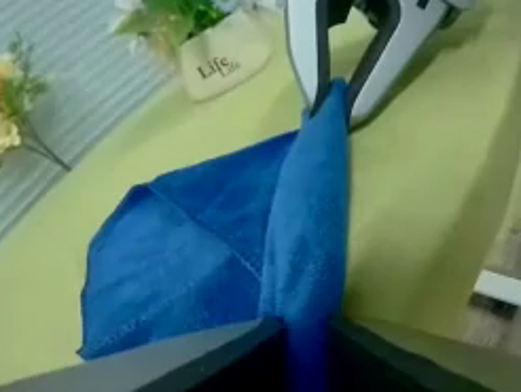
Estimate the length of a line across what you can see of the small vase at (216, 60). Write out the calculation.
True span ≈ 12.1 cm
Endpoints: (183, 81), (264, 32)
Span in the image = sqrt((264 - 183)^2 + (81 - 32)^2) = 95 px
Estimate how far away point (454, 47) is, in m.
0.229
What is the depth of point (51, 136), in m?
0.498
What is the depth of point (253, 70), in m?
0.388
